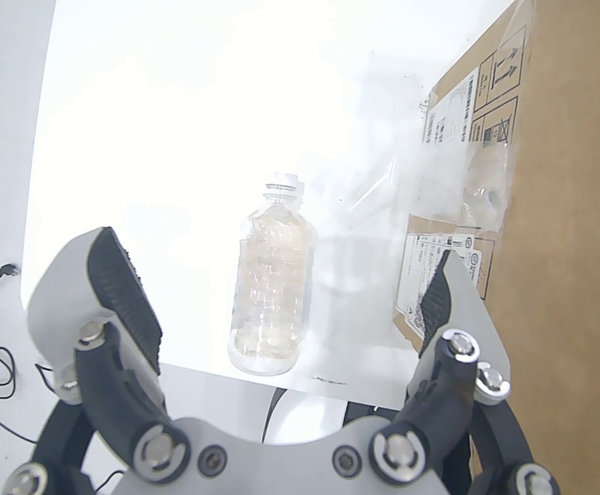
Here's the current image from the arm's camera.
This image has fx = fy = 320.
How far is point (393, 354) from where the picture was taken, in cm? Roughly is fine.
Looks like 34cm.

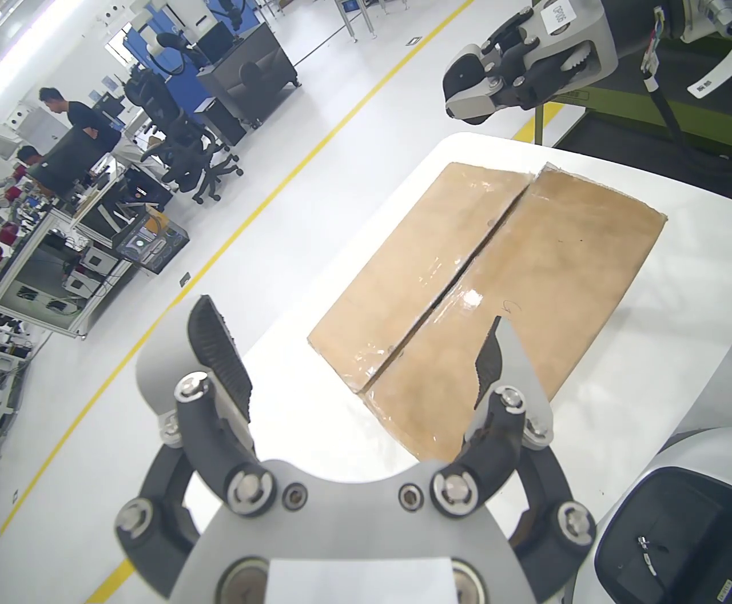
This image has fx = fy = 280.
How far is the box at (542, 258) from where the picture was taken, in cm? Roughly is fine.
Looks like 25cm.

